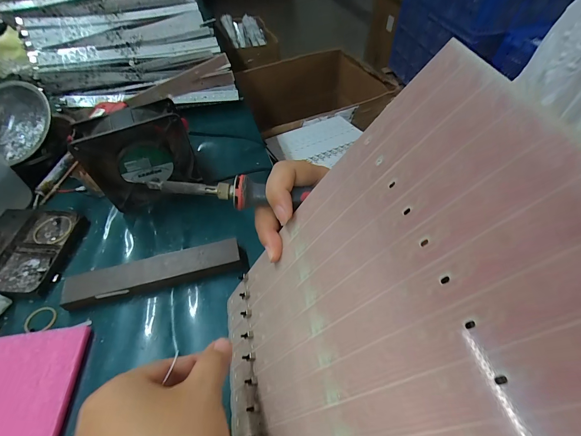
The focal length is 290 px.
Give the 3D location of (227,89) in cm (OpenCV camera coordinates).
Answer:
(-11.4, -23.3, 52.5)

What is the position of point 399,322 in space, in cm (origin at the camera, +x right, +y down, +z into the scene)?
(4.6, 4.4, 12.2)

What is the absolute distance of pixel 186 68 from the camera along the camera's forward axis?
0.527 metres

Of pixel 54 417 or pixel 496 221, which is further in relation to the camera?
pixel 54 417

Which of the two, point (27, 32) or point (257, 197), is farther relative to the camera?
point (27, 32)

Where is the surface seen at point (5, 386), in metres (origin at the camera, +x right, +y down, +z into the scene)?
(-0.258, 0.152, 0.263)

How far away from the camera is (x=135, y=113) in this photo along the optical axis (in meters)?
0.335

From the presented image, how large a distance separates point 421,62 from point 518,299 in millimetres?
1528

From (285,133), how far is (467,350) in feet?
2.534

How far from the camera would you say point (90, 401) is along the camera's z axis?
14.3cm

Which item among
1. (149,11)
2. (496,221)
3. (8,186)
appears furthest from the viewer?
(149,11)

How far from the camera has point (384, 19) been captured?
1944mm

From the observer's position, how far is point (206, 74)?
519 mm

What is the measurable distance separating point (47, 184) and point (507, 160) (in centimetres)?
47.3

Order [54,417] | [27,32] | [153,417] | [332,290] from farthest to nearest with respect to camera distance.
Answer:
[27,32] → [54,417] → [332,290] → [153,417]

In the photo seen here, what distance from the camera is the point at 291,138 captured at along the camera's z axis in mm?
796

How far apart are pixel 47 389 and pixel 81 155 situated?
0.229m

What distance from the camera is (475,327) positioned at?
9.9cm

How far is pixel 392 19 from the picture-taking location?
199.7 cm

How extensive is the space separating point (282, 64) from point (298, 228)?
3.321 feet

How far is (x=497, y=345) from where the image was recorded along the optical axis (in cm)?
9.3

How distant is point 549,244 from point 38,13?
28.83 inches

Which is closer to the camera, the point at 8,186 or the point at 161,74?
the point at 8,186
